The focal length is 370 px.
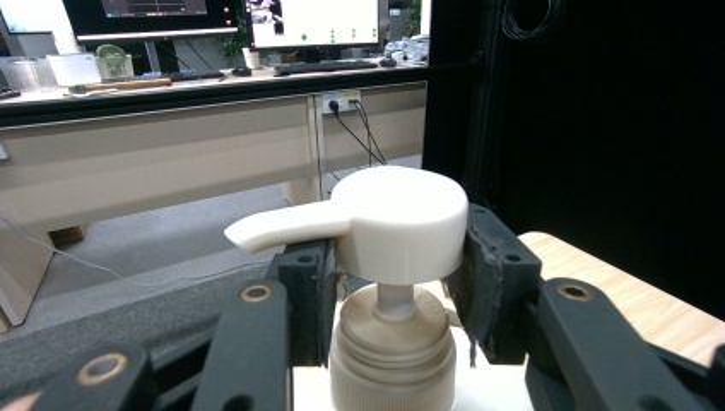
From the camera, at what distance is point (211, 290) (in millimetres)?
1478

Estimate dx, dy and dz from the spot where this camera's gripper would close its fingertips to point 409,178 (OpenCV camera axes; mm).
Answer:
(5, -16, 0)

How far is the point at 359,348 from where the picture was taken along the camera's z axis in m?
0.097

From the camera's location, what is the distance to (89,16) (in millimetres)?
1352

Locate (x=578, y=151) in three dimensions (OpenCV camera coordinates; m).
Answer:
(0.648, -0.163, 1.107)

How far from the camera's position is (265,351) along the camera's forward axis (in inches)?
2.25

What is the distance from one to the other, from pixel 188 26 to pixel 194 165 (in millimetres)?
589

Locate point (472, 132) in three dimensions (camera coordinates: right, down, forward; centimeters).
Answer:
(39.1, -26.0, 131.8)

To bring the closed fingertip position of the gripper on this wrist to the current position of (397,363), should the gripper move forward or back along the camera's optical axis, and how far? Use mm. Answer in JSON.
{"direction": "back", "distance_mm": 20}

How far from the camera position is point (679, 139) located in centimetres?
89.7

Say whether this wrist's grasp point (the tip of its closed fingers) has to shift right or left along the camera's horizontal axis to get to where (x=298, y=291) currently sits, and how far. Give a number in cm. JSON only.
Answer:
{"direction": "left", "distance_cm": 2.3}

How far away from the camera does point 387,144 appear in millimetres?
1718

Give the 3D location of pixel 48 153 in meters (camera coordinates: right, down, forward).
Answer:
(-1.018, -0.171, 1.194)

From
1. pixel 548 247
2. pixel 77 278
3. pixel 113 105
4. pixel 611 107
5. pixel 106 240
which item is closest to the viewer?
pixel 548 247

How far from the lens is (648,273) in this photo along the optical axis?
103.2 centimetres

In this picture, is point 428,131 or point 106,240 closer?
point 428,131

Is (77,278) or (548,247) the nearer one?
(548,247)

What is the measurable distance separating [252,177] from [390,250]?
4.968 feet

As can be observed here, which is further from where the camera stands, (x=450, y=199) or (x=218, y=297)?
(x=218, y=297)

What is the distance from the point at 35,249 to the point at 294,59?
1348 millimetres

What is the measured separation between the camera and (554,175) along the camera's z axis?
1.188 meters

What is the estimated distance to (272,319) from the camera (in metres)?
0.064

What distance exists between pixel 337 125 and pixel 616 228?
3.477 ft

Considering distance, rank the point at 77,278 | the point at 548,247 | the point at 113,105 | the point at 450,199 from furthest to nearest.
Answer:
the point at 77,278
the point at 113,105
the point at 548,247
the point at 450,199

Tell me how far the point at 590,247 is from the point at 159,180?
1500 mm

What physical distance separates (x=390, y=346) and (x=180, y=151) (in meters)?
1.464

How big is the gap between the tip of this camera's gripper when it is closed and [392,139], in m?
1.641
